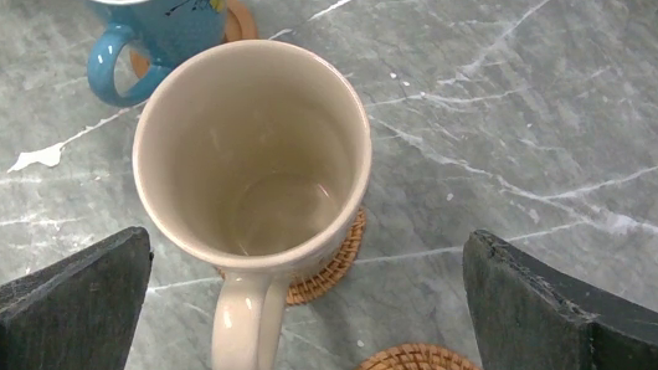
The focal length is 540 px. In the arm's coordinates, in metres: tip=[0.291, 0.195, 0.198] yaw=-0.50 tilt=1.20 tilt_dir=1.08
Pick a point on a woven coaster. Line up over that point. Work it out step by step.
Woven coaster: at (314, 286)
Spot straight below the gripper: (324, 306)
Error right in the image ~ -0.007 m
Error up in the image ~ 0.012 m
Image right, in the arm's axes = (cos(yaw), sin(yaw)) = (cos(-0.50), sin(-0.50)) = (0.878, -0.479)
Image up, in the arm's axes = (-sin(yaw), cos(yaw)) = (0.479, 0.878)
Move = error right * image right + error up * image up = -0.007 * (0.878, -0.479) + 0.012 * (0.479, 0.878) = (0.000, 0.014) m
Goal = tip + move = (0.291, 0.195) + (0.000, 0.014) = (0.291, 0.209) m
Distance to move = sqrt(0.000**2 + 0.014**2) = 0.014 m
Already lined up (within 0.02 m)? 0.014 < 0.02, so yes
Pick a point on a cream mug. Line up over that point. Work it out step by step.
Cream mug: at (252, 139)
Spot straight below the gripper: (324, 306)
Error right in the image ~ -0.036 m
Error up in the image ~ 0.077 m
Image right, in the arm's axes = (cos(yaw), sin(yaw)) = (cos(-0.50), sin(-0.50)) = (0.878, -0.479)
Image up, in the arm's axes = (-sin(yaw), cos(yaw)) = (0.479, 0.878)
Move = error right * image right + error up * image up = -0.036 * (0.878, -0.479) + 0.077 * (0.479, 0.878) = (0.005, 0.085) m
Goal = tip + move = (0.291, 0.195) + (0.005, 0.085) = (0.296, 0.280) m
Distance to move = sqrt(0.005**2 + 0.085**2) = 0.085 m
Already lined up (within 0.02 m)? 0.085 >= 0.02, so no
